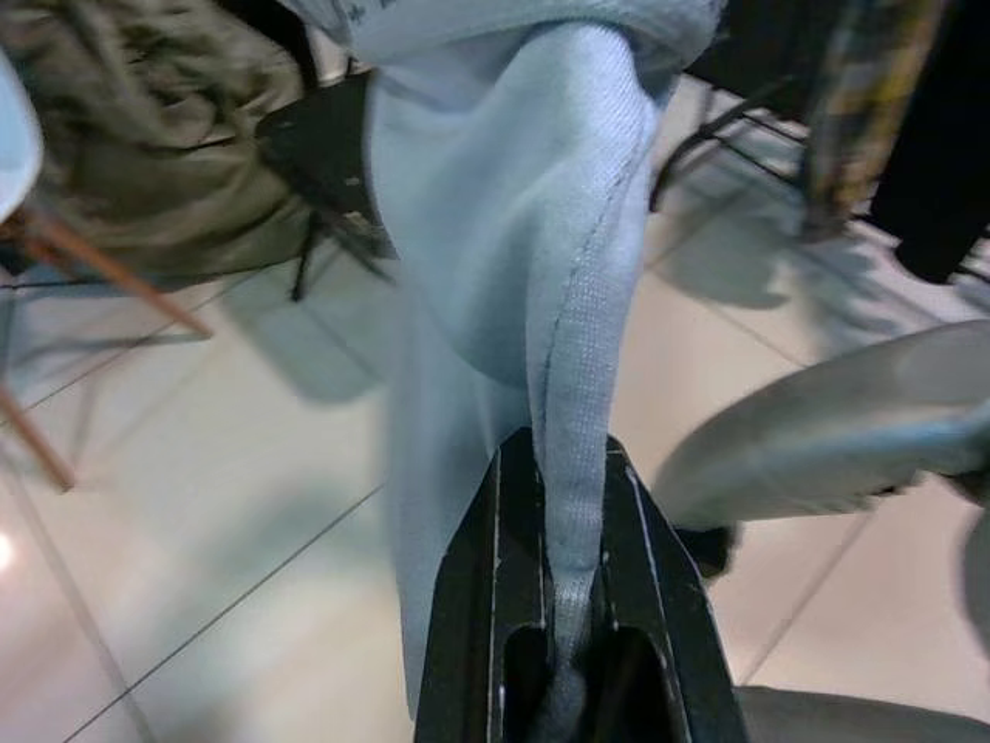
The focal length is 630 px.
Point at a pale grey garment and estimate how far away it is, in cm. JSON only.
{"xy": [511, 140], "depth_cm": 9.3}
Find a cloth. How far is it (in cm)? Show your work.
Position in the image: (882, 39)
Edges: (817, 97), (898, 128)
Apparent size = sqrt((898 - 817)**2 + (128 - 97)**2) = 87 px
Actual size ~ 12.9 cm
Depth = focal length * actual size / apparent size = 630 * 12.9 / 87 = 93.4 cm
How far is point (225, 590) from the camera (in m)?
0.884
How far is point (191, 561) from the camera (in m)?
0.902
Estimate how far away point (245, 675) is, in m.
0.829
